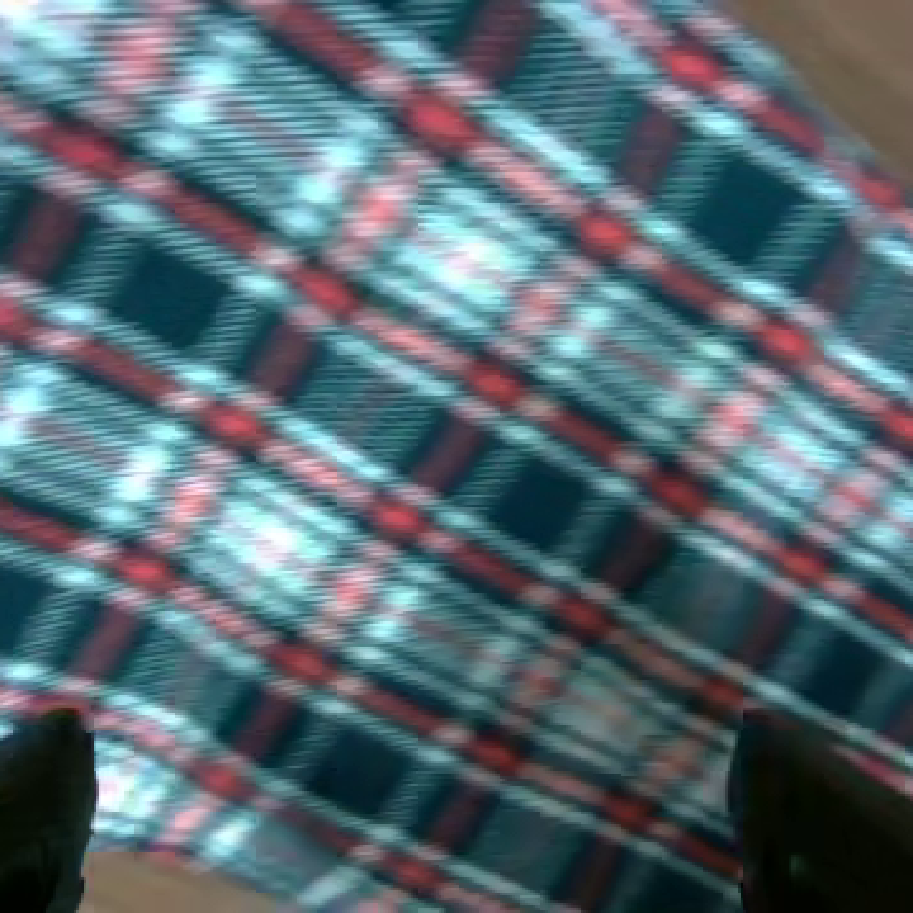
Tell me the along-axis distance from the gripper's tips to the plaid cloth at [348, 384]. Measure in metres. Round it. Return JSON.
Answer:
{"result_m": 0.08}
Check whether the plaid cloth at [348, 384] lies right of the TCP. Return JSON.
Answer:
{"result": false}
